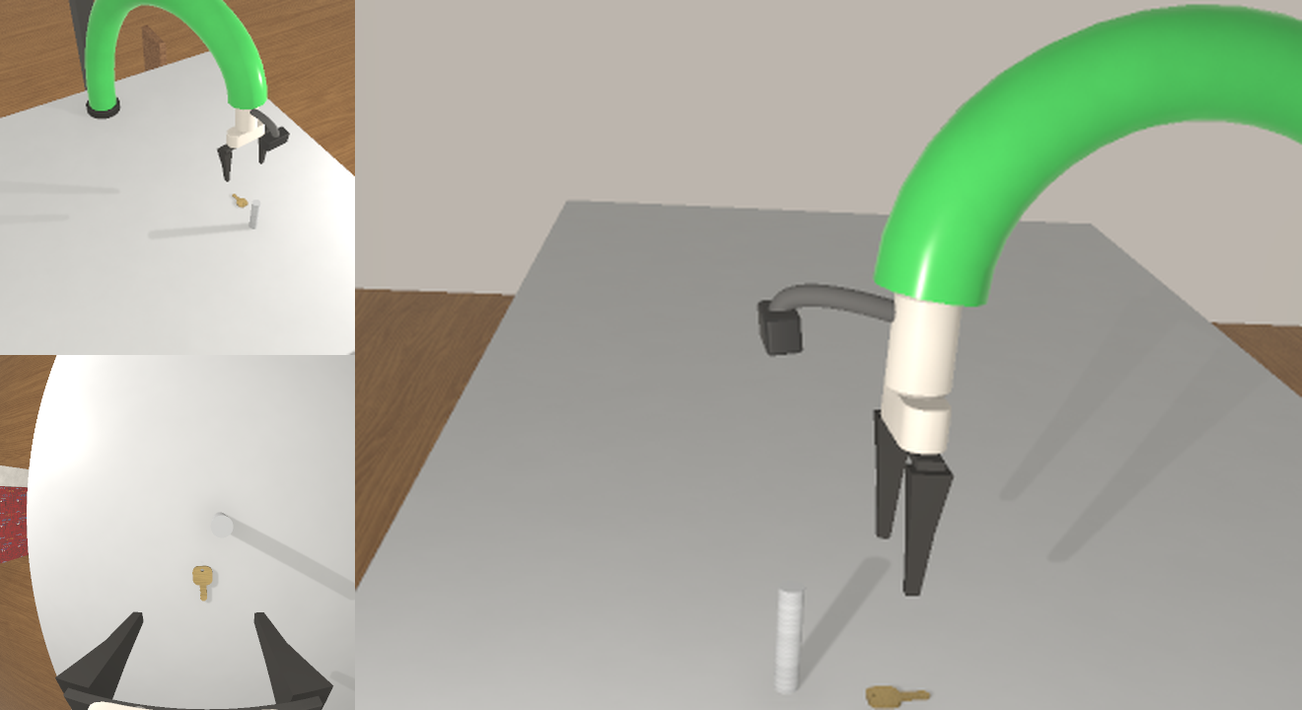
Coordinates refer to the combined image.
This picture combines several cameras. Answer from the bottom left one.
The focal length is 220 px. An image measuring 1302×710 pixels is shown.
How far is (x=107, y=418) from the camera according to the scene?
9.62 inches

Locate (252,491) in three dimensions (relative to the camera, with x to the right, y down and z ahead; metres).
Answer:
(0.082, -0.045, 0.226)

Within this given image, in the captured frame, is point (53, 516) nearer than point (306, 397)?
No

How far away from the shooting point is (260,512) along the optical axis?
22.8 cm

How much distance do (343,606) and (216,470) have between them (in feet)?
0.809

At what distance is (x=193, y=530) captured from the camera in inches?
9.56

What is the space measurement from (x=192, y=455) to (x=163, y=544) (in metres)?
0.107

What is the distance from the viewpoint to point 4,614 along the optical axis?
63.90 inches

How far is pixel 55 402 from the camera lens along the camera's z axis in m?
0.255

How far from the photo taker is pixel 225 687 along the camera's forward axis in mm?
265

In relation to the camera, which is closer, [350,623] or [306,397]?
[306,397]

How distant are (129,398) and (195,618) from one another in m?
0.286

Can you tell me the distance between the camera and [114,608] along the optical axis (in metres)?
0.274

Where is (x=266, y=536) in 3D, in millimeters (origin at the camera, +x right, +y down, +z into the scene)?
(100, 4, 230)

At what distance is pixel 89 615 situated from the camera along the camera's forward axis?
0.931ft

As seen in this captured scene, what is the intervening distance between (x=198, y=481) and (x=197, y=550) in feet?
0.253
